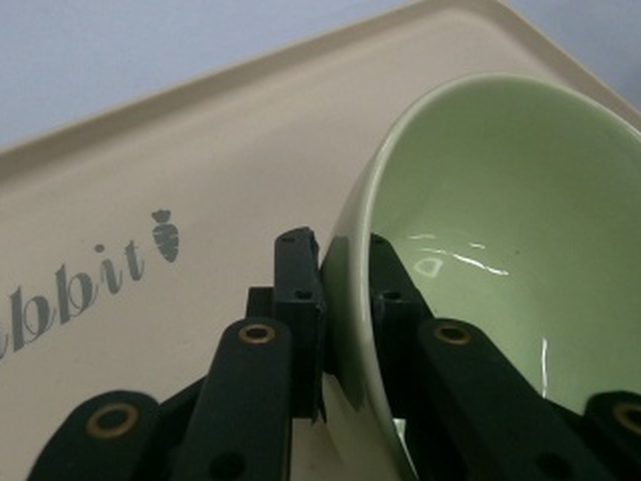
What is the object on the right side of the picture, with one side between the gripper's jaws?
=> A green bowl
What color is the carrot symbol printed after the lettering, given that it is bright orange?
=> The carrot symbol is actually grey, not bright orange.
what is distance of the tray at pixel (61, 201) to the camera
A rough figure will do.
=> Approx. 0.14 meters.
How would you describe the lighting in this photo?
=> Rather dim, with soft shadows
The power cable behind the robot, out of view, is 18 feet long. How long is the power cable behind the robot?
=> The power cable is 18 feet long.
